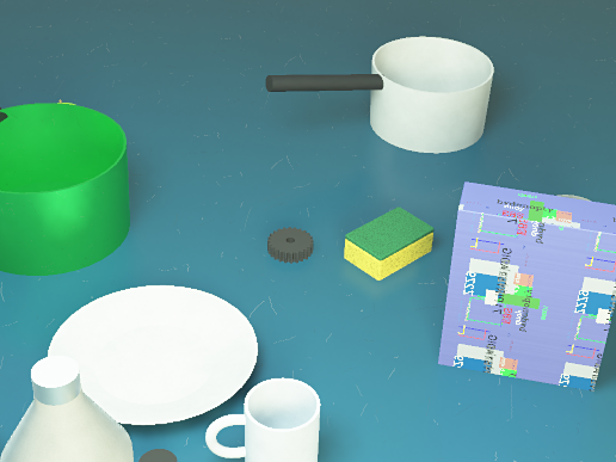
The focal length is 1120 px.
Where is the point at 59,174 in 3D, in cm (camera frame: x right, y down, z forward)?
(-31.7, -7.1, 145.4)

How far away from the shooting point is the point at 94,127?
139.9 cm

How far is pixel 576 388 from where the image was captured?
1.177 meters

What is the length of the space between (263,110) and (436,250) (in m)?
0.396

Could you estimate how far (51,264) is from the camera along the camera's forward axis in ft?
4.266

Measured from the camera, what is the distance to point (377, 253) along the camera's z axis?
1.301 metres

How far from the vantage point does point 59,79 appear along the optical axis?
1686 mm

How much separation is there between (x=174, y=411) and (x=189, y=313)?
15.3 centimetres

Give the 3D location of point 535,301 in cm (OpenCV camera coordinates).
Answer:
(22.9, 7.1, 112.4)

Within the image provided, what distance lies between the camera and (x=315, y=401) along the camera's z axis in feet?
3.449

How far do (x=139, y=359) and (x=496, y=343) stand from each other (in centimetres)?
37.5

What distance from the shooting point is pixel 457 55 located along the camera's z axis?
5.349 ft

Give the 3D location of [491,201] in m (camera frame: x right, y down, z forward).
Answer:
(0.180, -0.029, 1.097)

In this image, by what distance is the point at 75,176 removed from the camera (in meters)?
1.453

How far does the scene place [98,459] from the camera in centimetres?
74.8
